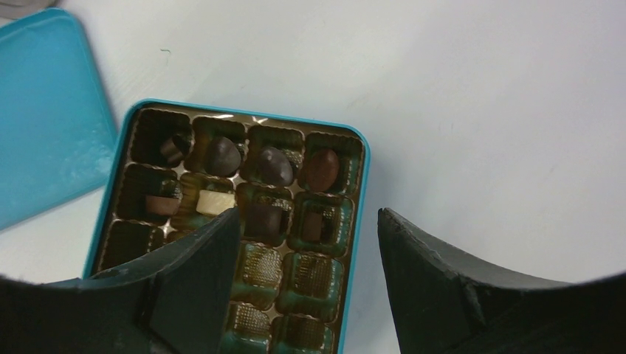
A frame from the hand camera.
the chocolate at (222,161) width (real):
0.028m
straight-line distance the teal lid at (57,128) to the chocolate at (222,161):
0.180m
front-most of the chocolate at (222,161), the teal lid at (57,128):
The chocolate
